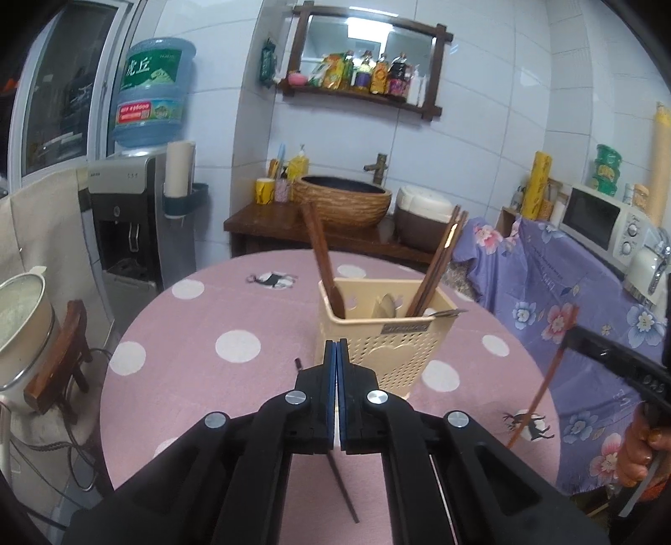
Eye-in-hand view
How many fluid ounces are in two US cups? Two US cups contain 16 US fluid ounces.
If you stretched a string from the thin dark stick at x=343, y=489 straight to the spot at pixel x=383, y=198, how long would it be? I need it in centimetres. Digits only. 84.9
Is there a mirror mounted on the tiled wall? Yes, a wooden-framed mirror hangs on the tiled wall.
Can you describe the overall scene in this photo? A round table with a pink, white-dotted cover stands in a tiled room, holding a cream plastic basket with chopsticks and other utensils in it. Behind it are a wooden counter with a basin, a mirror with a shelf of bottles, a water dispenser and a microwave. Black gripper jaws reach in from the bottom, and a hand holding another black tool is at the right.
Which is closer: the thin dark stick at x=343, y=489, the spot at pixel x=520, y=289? thin dark stick at x=343, y=489
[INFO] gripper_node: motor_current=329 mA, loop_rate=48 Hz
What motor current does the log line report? 329 mA
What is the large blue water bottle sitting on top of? The water dispenser
